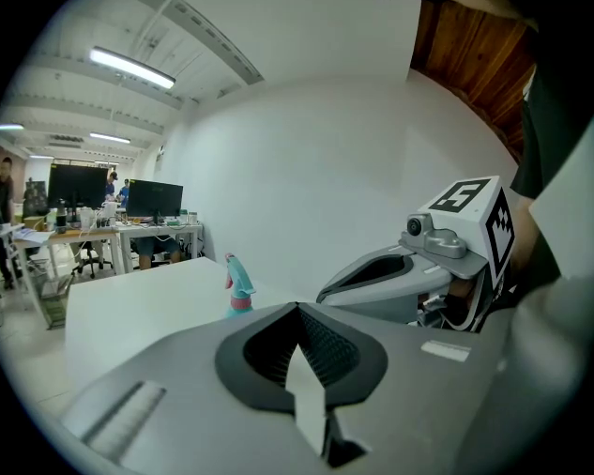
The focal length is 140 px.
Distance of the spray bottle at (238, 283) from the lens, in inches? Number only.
6.7
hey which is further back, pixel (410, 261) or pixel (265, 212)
pixel (265, 212)
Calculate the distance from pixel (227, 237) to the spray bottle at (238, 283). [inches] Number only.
57.9
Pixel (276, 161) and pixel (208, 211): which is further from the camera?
pixel (208, 211)
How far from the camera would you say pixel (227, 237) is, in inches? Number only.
57.7
